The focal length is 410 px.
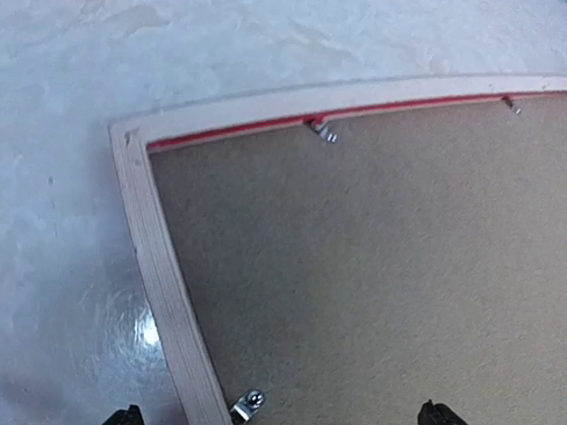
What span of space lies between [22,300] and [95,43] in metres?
0.151

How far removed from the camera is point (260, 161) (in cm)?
19.6

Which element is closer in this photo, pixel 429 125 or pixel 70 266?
pixel 70 266

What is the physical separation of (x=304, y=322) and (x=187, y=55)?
16.1 centimetres

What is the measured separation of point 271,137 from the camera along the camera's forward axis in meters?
0.203

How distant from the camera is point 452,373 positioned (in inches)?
7.06

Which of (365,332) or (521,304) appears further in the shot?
(521,304)

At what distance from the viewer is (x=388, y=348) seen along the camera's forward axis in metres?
0.176

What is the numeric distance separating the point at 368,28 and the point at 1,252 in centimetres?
27.0

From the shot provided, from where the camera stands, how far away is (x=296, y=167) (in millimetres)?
201

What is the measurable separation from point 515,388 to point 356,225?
127 mm

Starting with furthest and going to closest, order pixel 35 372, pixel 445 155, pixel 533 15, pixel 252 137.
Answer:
pixel 533 15 → pixel 445 155 → pixel 252 137 → pixel 35 372

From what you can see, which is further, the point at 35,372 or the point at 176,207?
the point at 176,207

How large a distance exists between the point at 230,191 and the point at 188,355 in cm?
7.6

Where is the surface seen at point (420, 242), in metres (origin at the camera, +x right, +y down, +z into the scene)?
(0.070, 0.015, 0.204)

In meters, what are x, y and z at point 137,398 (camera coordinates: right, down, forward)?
(-0.058, 0.074, 0.144)

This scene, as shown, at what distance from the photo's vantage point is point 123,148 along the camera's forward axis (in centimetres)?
17.6

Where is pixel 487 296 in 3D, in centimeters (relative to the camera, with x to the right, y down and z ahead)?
(11.1, 4.5, 20.2)

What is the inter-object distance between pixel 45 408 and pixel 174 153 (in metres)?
0.126

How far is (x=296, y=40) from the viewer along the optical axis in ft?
0.816

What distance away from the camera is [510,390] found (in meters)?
0.183

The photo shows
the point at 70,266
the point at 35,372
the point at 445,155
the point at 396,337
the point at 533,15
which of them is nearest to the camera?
the point at 35,372

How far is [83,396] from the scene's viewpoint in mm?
139
